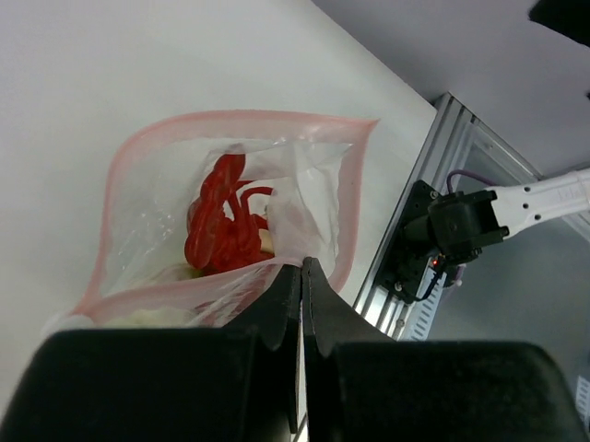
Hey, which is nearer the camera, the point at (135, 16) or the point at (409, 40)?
the point at (135, 16)
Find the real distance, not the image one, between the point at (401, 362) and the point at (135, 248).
approximately 16.6 inches
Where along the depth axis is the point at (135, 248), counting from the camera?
approximately 15.9 inches
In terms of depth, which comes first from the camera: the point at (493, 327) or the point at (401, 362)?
the point at (401, 362)
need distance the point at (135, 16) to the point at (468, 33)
approximately 19.8 inches
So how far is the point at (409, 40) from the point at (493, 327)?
approximately 20.3 inches
